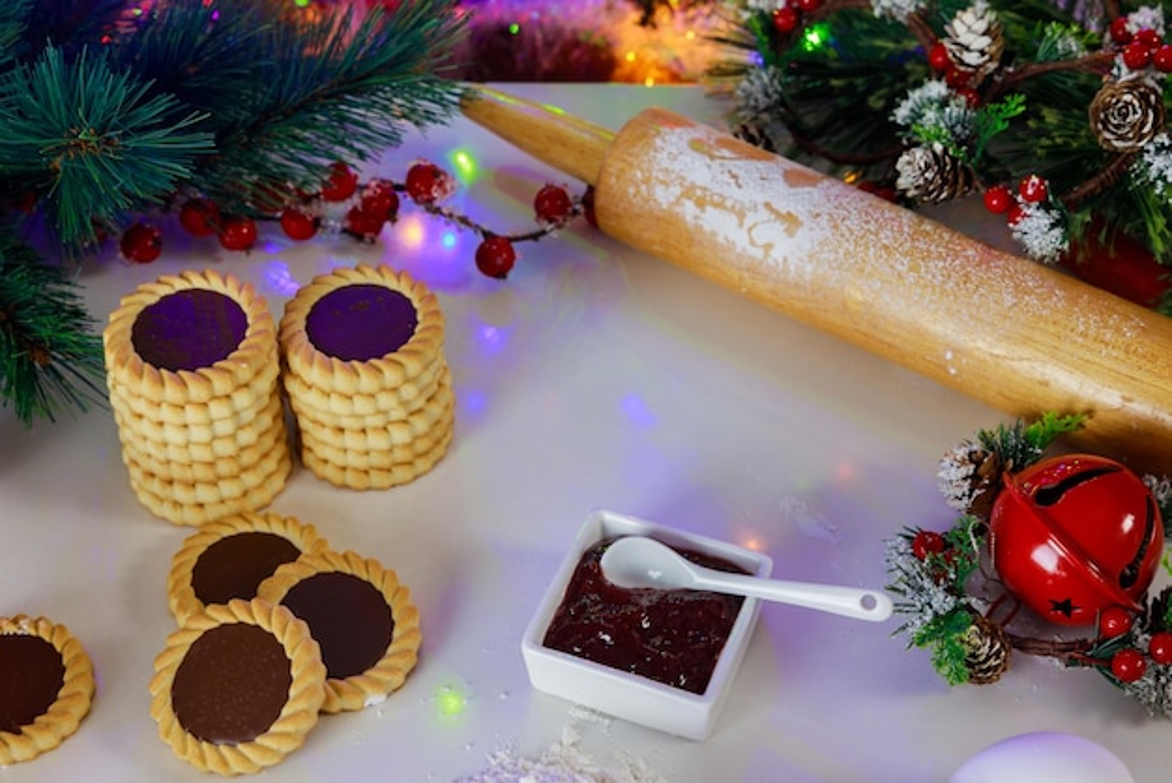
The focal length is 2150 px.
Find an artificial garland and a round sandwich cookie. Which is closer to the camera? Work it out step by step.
Artificial garland: at (354, 216), depth ~ 83.0 cm
Round sandwich cookie: at (238, 686), depth ~ 66.0 cm
Compare the depths: 66.0 < 83.0
Closer to the camera: round sandwich cookie
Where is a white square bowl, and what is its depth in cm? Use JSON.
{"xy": [628, 684], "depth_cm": 65.5}
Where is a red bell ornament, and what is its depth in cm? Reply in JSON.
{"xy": [1075, 538], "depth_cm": 67.1}
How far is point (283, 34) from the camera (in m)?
0.786
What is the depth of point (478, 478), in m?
0.753
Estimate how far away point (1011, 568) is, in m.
0.683
